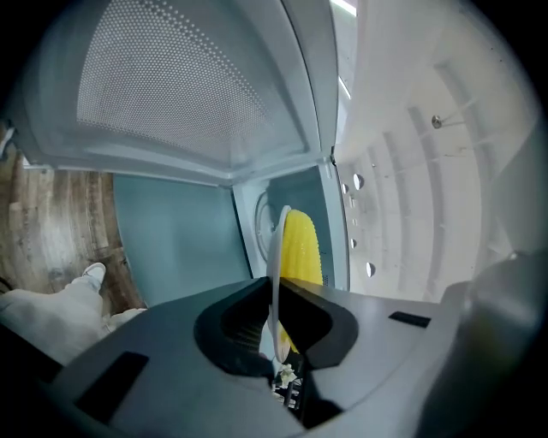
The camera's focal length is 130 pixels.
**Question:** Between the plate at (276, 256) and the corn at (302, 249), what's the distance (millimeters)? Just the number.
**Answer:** 26

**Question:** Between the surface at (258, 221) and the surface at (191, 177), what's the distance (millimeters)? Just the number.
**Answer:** 191

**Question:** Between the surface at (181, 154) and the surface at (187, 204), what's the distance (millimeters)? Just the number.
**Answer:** 100

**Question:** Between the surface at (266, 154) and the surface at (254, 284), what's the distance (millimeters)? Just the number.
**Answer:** 183

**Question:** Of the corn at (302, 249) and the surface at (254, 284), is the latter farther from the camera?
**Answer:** no

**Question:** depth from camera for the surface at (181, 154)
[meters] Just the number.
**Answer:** 0.141

